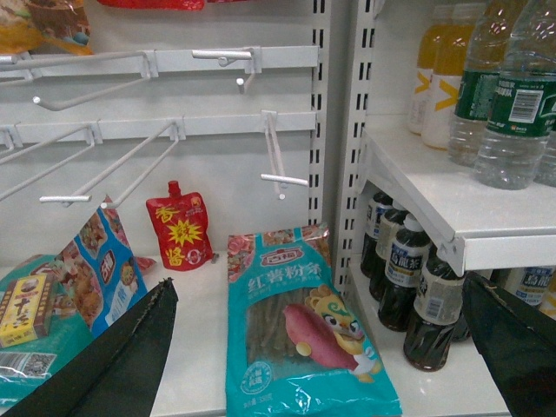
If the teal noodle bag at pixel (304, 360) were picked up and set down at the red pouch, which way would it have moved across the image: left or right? Left
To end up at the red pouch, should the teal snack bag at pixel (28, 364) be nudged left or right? Right
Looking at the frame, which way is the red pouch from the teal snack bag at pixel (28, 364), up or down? Up
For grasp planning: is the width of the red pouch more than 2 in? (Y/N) Y
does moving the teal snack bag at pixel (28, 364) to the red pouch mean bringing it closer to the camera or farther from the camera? Farther
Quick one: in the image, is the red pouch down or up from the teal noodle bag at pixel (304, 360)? Up
